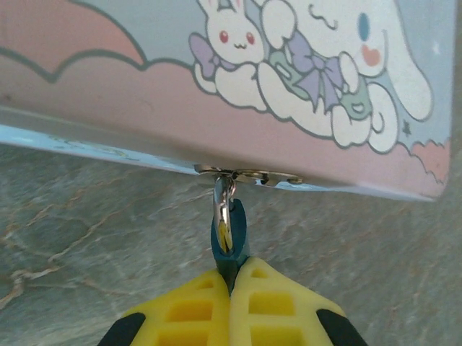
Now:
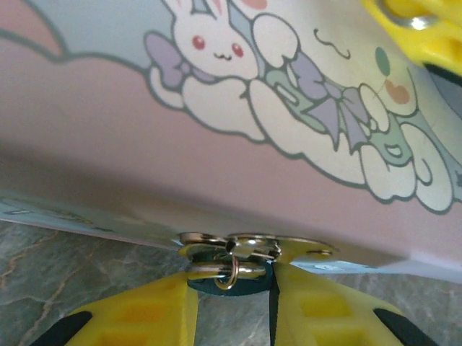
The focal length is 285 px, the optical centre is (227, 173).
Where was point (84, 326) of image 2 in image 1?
on the gripper
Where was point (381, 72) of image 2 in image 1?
moved
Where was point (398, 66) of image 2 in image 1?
moved
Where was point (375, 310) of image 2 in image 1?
on the gripper
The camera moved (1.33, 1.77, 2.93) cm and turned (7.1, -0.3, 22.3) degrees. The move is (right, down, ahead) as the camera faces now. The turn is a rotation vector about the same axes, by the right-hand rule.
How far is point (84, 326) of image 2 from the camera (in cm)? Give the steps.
Match in image 1: it moves with the camera, so can't triangulate
Depth by eye ≈ 6.0 cm
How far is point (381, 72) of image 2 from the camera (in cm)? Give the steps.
Match in image 1: it moved, so can't triangulate
Depth by eye ≈ 6.0 cm
